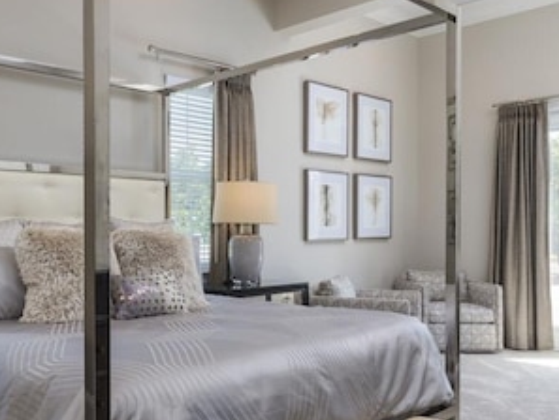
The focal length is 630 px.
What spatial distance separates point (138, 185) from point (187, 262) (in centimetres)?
108

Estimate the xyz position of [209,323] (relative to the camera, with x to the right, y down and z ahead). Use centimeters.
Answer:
(-30, 48, 265)

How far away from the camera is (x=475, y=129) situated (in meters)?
6.61

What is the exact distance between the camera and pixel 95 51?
1.46 metres

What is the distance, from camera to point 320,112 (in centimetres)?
579

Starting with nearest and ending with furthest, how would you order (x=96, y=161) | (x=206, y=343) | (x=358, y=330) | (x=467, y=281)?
(x=96, y=161), (x=206, y=343), (x=358, y=330), (x=467, y=281)

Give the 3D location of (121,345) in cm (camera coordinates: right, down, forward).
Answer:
(-54, 47, 209)

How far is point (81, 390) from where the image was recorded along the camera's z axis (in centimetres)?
162

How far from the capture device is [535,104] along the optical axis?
6.20m

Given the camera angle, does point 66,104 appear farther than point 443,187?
No

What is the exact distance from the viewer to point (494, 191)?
21.1ft

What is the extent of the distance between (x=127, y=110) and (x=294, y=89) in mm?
1854

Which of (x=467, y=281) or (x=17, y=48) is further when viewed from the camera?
(x=467, y=281)

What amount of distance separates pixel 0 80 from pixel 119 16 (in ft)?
3.36

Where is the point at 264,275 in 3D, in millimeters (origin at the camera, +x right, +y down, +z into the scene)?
(-141, 543, 5213)

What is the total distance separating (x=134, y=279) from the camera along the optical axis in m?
2.84

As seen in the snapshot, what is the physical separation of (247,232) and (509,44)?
11.0 ft

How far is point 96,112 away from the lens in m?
1.46

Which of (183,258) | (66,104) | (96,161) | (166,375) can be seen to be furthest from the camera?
(66,104)

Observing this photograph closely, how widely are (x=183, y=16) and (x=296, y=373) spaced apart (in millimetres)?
3170

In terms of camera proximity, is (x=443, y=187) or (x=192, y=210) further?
(x=443, y=187)

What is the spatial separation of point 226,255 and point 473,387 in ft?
6.41

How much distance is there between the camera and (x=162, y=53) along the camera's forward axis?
4.31m
